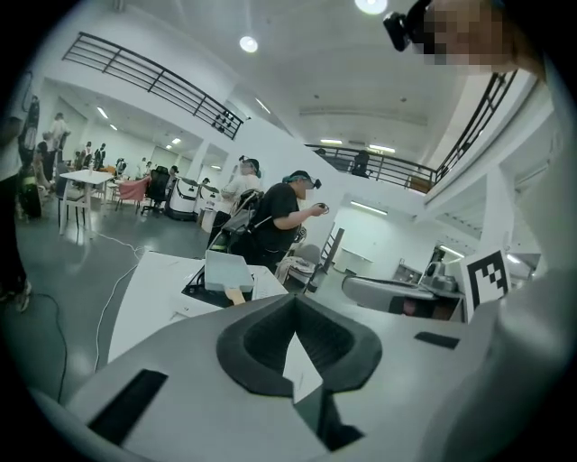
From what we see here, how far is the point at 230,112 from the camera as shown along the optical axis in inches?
131.98

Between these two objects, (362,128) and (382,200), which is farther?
(362,128)

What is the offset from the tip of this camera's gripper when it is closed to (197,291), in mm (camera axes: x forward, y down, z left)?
(236, 138, 290)

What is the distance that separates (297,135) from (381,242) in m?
5.837

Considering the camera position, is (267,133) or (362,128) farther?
(362,128)

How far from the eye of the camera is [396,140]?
3907 millimetres

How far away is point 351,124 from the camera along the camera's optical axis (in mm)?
4381

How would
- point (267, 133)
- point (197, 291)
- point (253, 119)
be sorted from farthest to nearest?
1. point (253, 119)
2. point (267, 133)
3. point (197, 291)

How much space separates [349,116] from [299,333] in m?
6.349

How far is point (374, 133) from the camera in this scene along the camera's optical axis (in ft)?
13.862

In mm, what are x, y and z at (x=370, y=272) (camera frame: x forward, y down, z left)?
(3766, 1361, -2480)

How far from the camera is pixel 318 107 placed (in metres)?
4.222

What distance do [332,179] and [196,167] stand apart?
151.27 inches

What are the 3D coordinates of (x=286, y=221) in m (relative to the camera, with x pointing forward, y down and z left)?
(0.896, -0.050, 0.030)

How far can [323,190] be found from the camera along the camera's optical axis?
2.343m

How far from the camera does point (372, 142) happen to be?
15.132ft

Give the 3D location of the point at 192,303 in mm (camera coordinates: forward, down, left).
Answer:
(303, 208, 273)

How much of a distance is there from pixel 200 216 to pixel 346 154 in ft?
14.975

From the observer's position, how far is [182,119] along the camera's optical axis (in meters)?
2.422

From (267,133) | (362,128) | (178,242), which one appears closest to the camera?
(178,242)

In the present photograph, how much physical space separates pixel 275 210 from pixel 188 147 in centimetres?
465.5

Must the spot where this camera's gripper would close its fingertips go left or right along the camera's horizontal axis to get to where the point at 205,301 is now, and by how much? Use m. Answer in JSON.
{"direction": "left", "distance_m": 0.256}

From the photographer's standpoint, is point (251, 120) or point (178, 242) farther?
point (251, 120)

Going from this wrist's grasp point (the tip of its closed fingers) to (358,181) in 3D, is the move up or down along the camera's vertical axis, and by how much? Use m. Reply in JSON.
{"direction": "up", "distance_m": 1.373}

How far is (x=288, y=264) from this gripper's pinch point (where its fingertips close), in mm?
1855

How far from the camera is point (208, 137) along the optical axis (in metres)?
3.217

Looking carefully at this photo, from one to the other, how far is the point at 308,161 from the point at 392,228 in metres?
3.231
